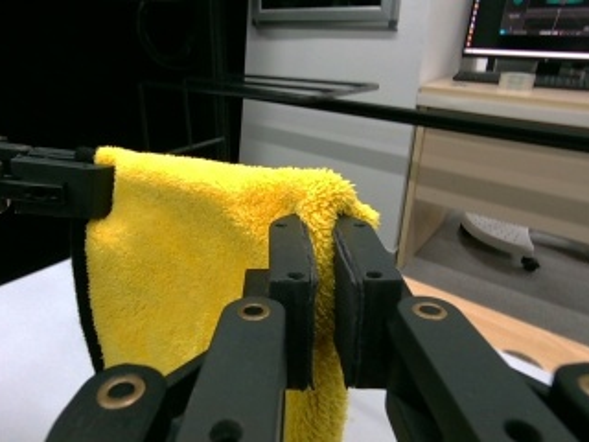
How far would I have to move to get from the surface at x=542, y=183 to the surface at x=249, y=192 in a straight line in m? No need to be exact. Just the number.
1.4
distance from the surface at x=153, y=58 to the surface at x=218, y=179 in m? No need to be exact. Just the number.
1.5
how far away is the surface at x=19, y=269 from the surface at x=230, y=181
Use m. No need to be exact. Just the number.
1.7
